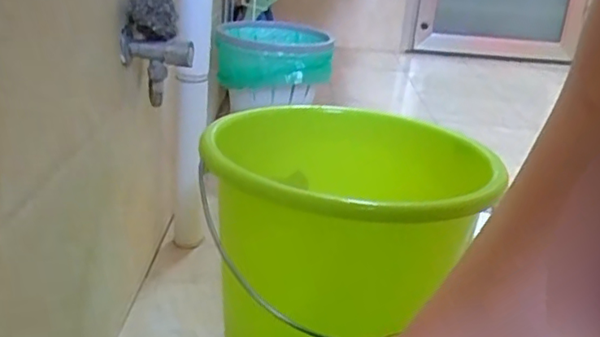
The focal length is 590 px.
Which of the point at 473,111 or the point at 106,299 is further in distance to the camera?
the point at 473,111

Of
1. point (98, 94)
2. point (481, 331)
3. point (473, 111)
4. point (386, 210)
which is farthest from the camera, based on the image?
point (473, 111)

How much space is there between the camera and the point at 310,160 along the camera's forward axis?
754 millimetres

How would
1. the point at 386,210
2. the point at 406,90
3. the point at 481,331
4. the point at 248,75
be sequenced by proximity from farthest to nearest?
the point at 406,90 → the point at 248,75 → the point at 386,210 → the point at 481,331

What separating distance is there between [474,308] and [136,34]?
54.3 cm

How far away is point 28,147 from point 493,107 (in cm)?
169.6

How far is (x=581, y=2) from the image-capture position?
8.036 ft

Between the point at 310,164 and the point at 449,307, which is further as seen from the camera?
the point at 310,164

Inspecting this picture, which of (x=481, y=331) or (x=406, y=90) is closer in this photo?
(x=481, y=331)

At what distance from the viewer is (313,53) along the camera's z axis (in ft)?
4.147

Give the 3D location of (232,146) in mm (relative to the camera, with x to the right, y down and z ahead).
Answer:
(-77, -25, 679)

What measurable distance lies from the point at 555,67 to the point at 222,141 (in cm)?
194.2

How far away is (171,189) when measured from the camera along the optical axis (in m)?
0.967

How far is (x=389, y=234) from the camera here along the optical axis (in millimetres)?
547

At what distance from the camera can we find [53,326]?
57.6 cm

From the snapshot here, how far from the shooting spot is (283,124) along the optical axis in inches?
28.87

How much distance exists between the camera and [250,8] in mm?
1524

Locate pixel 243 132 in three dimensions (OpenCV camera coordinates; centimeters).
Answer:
(-6.6, -4.2, 68.9)

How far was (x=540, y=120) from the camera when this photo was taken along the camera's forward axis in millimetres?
1989

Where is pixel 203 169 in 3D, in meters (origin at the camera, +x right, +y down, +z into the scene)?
(-0.095, 0.001, 0.579)

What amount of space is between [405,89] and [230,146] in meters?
1.875

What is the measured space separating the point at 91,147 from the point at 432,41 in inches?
83.50

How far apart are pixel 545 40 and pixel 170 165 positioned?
2.118 meters
